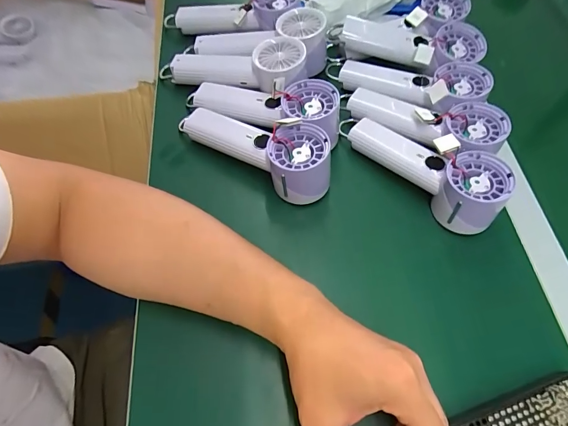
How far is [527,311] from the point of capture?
1.098 ft

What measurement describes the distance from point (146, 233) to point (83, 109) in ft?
0.924

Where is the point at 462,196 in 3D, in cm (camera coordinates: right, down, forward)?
(16.9, -1.6, 33.3)

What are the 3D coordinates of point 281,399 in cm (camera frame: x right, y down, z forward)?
(-0.2, 15.9, 30.4)

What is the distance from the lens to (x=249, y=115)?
406mm

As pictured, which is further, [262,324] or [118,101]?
[118,101]

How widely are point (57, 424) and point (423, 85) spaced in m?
0.538

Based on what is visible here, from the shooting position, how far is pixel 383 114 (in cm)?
40.9

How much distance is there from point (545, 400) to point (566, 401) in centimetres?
1.6

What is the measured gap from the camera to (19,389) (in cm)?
31.1

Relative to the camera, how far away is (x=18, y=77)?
699mm

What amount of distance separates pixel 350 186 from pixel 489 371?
232mm

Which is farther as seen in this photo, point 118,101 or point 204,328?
point 118,101

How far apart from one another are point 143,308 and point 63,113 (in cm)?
31.2

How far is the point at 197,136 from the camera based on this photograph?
0.408 metres

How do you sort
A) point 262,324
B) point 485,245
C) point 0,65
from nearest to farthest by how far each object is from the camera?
point 262,324
point 485,245
point 0,65

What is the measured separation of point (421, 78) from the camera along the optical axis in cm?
42.7

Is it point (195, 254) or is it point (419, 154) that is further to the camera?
point (419, 154)

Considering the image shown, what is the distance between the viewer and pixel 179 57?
44.6cm

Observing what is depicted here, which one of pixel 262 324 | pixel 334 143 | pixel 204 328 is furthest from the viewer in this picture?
pixel 334 143

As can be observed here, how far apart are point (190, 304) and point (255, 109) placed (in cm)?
22.9

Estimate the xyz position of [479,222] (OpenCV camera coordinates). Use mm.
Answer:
(200, 9, 360)

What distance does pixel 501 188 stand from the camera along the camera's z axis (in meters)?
0.339
